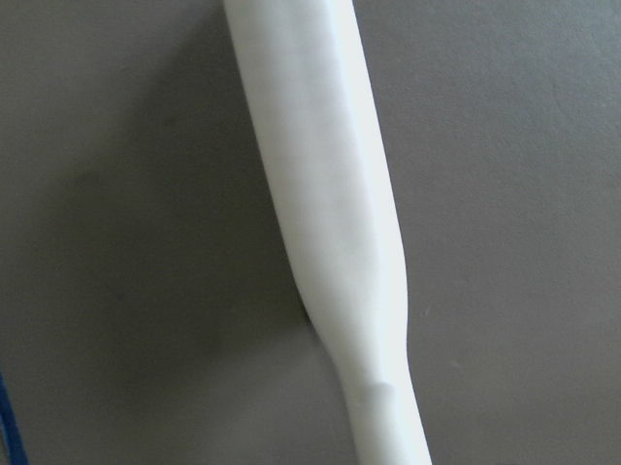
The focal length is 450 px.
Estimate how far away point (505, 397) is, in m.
0.217
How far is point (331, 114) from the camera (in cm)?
14.1
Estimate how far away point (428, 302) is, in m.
0.212
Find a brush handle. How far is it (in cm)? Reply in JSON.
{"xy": [298, 47], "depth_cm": 13.8}
